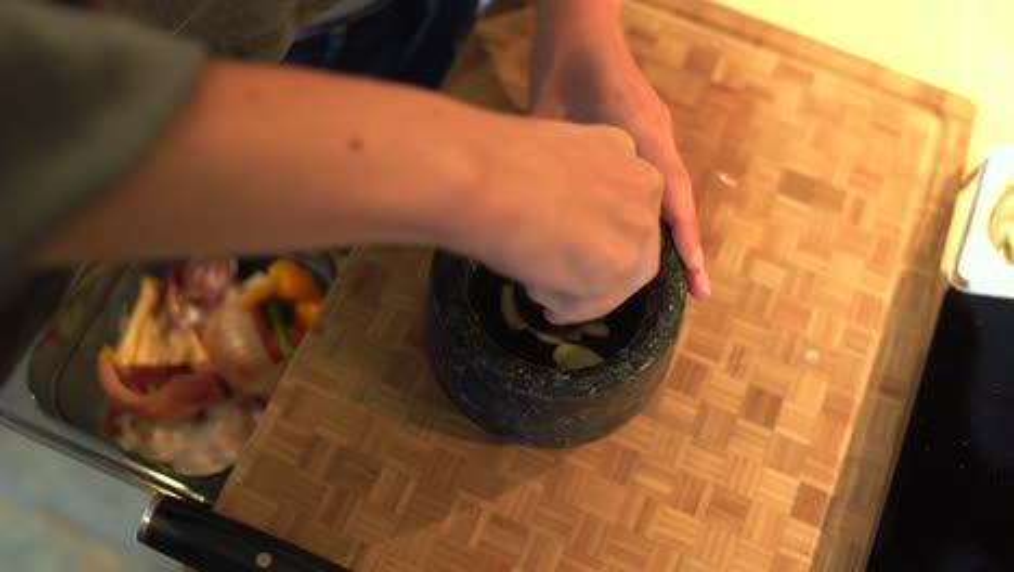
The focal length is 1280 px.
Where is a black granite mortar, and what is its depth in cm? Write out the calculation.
Location: (540, 386)
Edge pixels: (430, 360), (668, 362)
Size in the image = √((668 - 430)² + (362 - 360)²) = 238 px
Physical size ≈ 13.3 cm
Distance from the camera = focal length · physical size / size in the image = 1280 · 13.3 / 238 = 71.5 cm
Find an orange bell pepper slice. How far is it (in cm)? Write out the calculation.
Location: (284, 284)
Edge pixels: (241, 297), (315, 280)
Size in the image = √((315 - 241)² + (297 - 280)²) = 76 px
Physical size ≈ 6.1 cm
Distance from the camera = focal length · physical size / size in the image = 1280 · 6.1 / 76 = 102.7 cm
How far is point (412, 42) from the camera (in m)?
1.067
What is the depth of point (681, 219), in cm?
74.3
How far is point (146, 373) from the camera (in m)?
1.001
